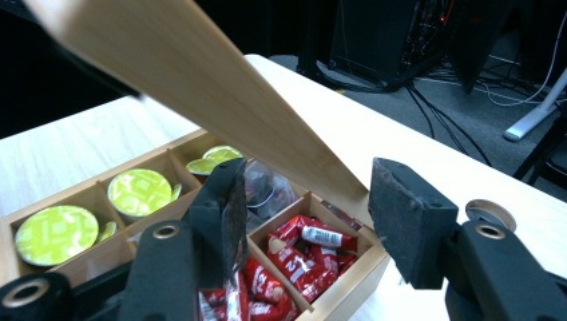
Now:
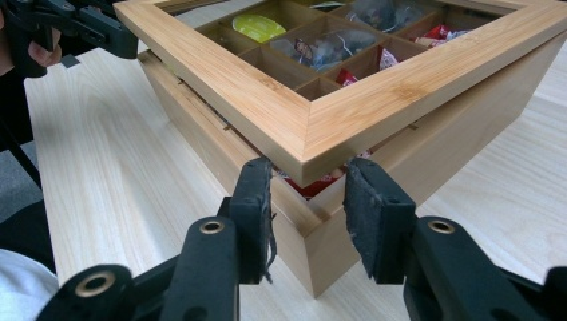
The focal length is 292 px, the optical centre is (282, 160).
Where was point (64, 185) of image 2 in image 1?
out of view
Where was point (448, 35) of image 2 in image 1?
[303, 229]
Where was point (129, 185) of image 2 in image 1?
out of view
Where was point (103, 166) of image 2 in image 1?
out of view
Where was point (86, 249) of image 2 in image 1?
out of view
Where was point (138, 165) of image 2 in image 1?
out of view
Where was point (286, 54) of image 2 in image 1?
hidden
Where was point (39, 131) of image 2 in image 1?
out of view
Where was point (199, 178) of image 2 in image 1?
out of view
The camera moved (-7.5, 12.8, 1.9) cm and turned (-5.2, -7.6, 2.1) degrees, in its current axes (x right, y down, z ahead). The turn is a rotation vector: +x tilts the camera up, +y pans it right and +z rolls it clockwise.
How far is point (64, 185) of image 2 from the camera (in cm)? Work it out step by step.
Same point in image 1: out of view, so can't triangulate
Depth ≈ 25.8 cm
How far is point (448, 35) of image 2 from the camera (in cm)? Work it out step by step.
Same point in image 1: (303, 229)
Lens distortion: small
Corrected for the turn = (303, 229) rotated by (5.2, 7.6, -2.1) degrees = (344, 201)
Parallax in y = 201 − 35 = 166 px
Pixels from centre = 201 − 160 = 41 px
Depth = (focal length × move down − pixels from centre × move ahead) ÷ parallax = (292 × 12.8 − 41 × 1.9) ÷ 166 = (3737.6 − 77.9) ÷ 166 = 3659.7 ÷ 166 = 22.0 cm
